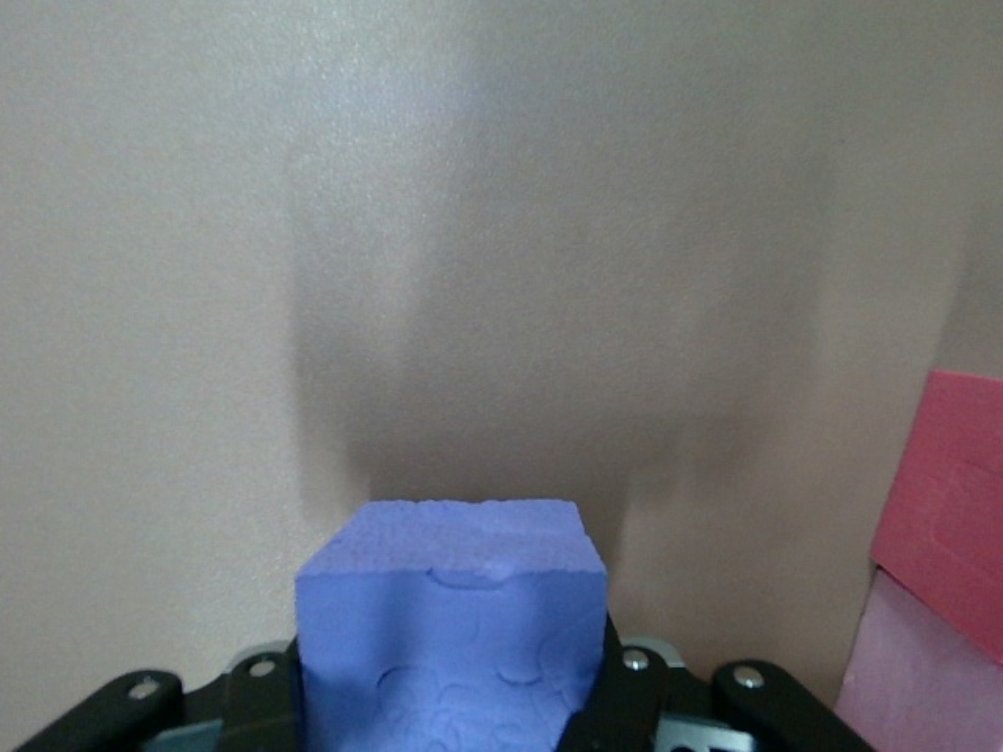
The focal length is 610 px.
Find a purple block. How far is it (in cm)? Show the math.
Position in the image: (450, 618)
Edge pixels: (298, 625), (604, 625)
Size in pixels = 604 - 298 = 306 px
Actual size ~ 5.4 cm
Depth = focal length * actual size / size in pixels = 610 * 5.4 / 306 = 10.8 cm
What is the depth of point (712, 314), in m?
0.17
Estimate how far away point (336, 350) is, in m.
0.16
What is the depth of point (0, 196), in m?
0.15
